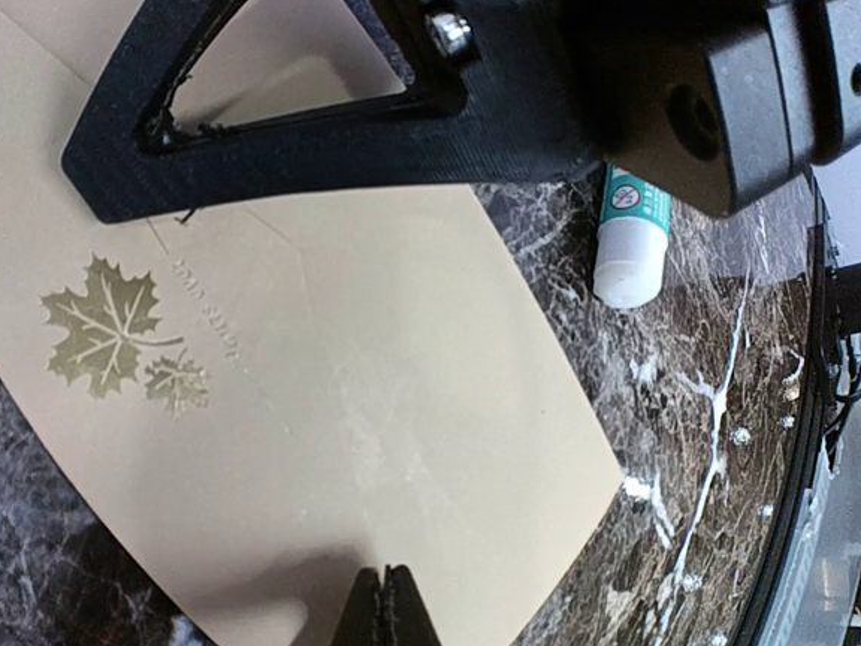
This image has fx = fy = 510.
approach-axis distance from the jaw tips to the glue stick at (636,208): 79 millimeters.
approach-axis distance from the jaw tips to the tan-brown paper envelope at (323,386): 22 millimeters.
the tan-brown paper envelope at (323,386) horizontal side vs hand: Left.
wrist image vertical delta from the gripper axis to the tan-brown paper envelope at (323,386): Up by 34 millimeters.
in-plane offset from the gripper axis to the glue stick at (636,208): Right by 77 millimeters; up by 60 millimeters.
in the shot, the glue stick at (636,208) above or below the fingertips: Above.
